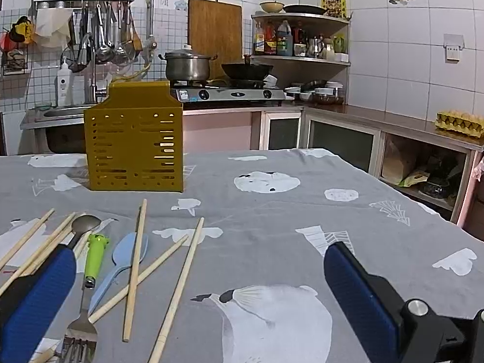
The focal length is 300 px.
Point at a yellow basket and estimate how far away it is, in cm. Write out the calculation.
Location: (133, 132)
Edges: (85, 136), (182, 136)
Size in pixels = 182 - 85 = 97 px
Physical size ≈ 15.0 cm
Distance from the camera = focal length · physical size / size in pixels = 300 · 15.0 / 97 = 46.4 cm
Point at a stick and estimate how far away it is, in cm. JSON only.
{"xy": [158, 349], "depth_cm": 17.5}
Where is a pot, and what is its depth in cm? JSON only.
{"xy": [187, 66], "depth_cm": 151.5}
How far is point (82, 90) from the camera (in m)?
1.628
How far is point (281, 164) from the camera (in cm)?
58.1
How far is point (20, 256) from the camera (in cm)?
26.8
